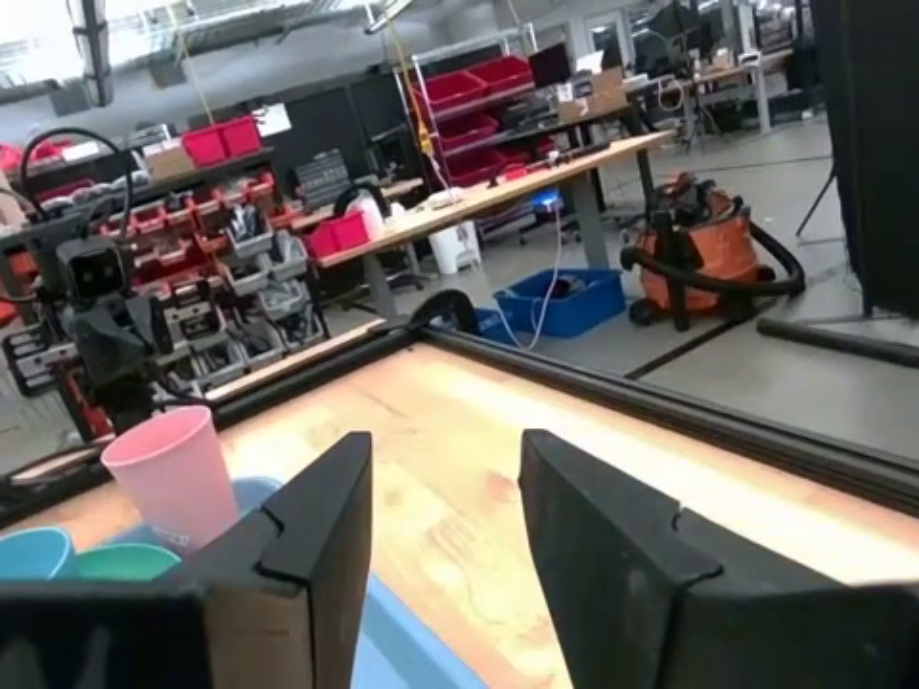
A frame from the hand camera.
**what in-plane offset gets the end effector aligned with the pink cup in the wrist cam view
I need it in centimeters. Format: JSON Use signs: + is right and down.**
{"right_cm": -16.4, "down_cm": 16.6}

**would 13 cm of forward travel leave the gripper short of the pink cup
Format: JSON**
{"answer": true}

